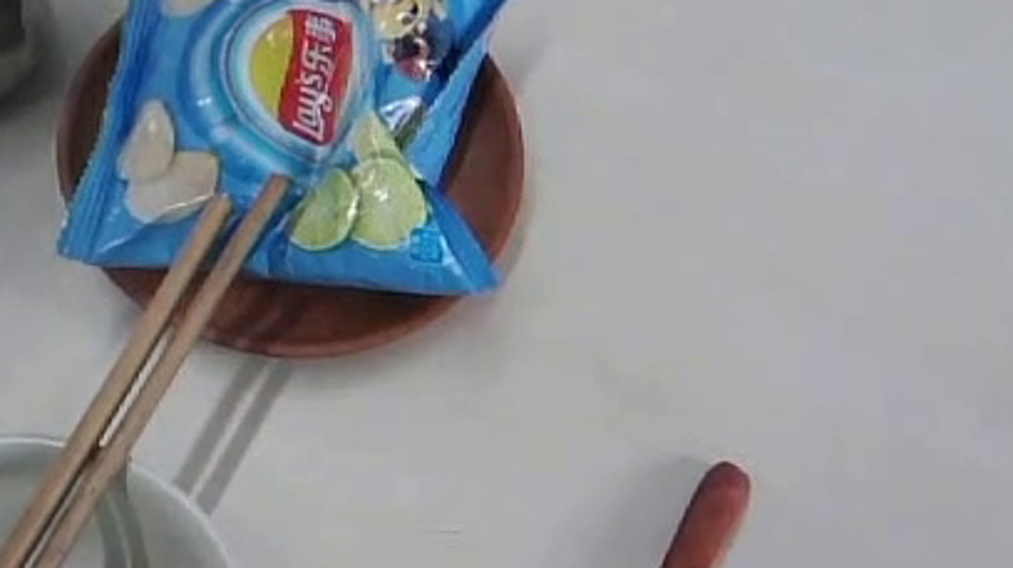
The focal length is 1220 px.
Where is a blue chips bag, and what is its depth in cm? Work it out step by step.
Location: (319, 68)
Edge pixels: (111, 96), (457, 128)
Span in pixels = √((457 − 111)² + (128 − 96)²) = 347 px
Real span ≈ 10.6 cm
Distance from the camera = focal length × real span ÷ span in pixels = 1220 × 10.6 ÷ 347 = 37.3 cm
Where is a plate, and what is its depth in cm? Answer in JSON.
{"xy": [286, 321], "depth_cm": 38.1}
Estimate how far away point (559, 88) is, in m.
0.436
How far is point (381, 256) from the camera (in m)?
0.351
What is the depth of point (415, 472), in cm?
37.8
